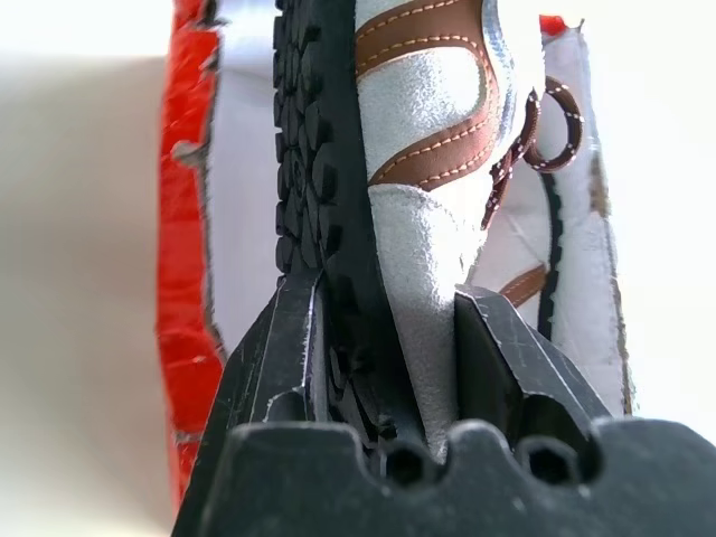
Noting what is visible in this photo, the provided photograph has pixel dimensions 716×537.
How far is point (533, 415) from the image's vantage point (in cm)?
6.2

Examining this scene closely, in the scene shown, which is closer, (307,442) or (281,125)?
(307,442)

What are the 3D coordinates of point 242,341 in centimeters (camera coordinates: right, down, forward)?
(-1.9, 1.3, 7.5)

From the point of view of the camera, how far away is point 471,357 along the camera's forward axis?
77 mm

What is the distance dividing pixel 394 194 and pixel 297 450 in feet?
0.17

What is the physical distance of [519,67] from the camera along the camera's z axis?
0.297ft

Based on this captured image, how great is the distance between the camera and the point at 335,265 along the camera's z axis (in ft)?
0.29

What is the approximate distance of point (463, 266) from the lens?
0.09m

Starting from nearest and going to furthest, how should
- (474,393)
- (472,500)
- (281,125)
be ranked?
(472,500), (474,393), (281,125)

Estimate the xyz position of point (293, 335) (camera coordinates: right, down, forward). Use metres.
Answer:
(-0.009, 0.011, 0.071)

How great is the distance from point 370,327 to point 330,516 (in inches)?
1.72

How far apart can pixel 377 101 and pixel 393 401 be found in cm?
5.9

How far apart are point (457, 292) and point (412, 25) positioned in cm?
5.3

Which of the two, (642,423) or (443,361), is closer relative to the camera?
(642,423)

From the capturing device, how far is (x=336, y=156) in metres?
0.09

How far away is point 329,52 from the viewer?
0.303 feet

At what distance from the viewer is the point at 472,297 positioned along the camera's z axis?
8.3 centimetres

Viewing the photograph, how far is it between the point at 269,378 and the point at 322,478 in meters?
0.02

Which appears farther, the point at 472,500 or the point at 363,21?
the point at 363,21

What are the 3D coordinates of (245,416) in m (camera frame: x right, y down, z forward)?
(-0.014, 0.020, 0.059)

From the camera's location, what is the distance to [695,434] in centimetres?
5.1

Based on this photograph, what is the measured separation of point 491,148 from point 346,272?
0.04m

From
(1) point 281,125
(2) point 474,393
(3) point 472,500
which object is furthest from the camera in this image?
(1) point 281,125
